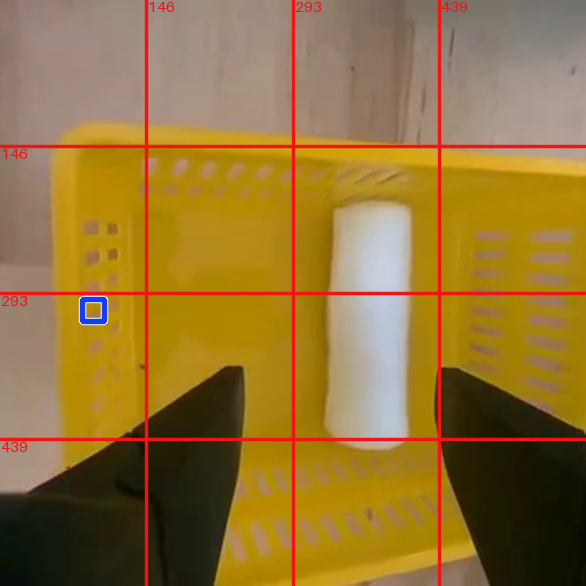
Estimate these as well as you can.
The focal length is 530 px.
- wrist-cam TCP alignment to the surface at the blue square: left 6 cm / up 1 cm
